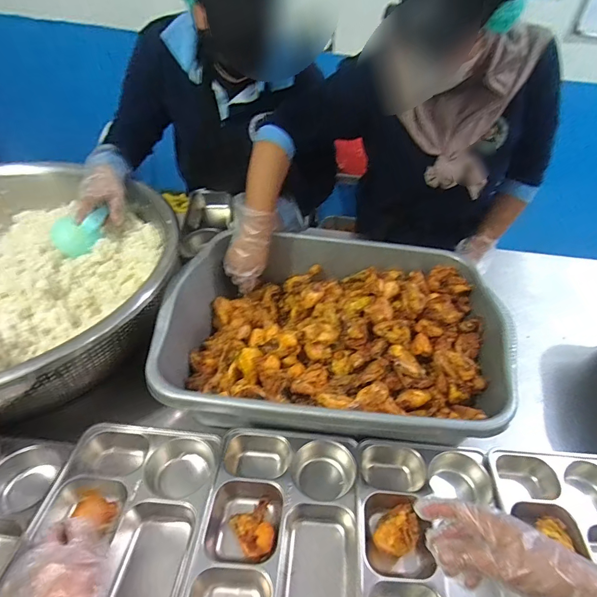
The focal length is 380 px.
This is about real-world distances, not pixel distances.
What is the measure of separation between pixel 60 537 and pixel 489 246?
106.1 cm

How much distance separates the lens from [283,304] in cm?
89.2

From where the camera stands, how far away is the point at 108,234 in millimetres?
909

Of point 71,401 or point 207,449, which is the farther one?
point 71,401

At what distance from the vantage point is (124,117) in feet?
3.323

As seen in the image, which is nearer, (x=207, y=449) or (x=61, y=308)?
(x=207, y=449)

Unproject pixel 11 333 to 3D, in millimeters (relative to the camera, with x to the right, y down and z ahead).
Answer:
(-472, 62, 672)

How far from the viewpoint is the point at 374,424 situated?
1.749 ft

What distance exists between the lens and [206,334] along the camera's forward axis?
2.631 feet

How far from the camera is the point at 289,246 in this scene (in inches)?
36.13

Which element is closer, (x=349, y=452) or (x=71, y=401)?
(x=349, y=452)

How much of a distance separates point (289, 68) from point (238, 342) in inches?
24.63

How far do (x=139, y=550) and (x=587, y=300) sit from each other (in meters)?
1.375

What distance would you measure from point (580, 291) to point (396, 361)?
924mm

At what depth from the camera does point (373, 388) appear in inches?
24.44

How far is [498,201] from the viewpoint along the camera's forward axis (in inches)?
38.01

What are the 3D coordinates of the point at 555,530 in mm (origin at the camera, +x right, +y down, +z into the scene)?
(381, 344, 514)

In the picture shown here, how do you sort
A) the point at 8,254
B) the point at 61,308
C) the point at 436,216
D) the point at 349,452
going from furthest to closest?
the point at 436,216
the point at 8,254
the point at 61,308
the point at 349,452

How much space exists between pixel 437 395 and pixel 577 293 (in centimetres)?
89.8

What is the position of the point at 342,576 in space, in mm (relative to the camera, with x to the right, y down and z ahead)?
(61, 378, 487)

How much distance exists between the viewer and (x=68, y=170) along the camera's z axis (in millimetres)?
1009

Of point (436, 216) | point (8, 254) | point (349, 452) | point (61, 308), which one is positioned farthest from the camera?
point (436, 216)

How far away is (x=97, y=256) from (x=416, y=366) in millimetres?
662
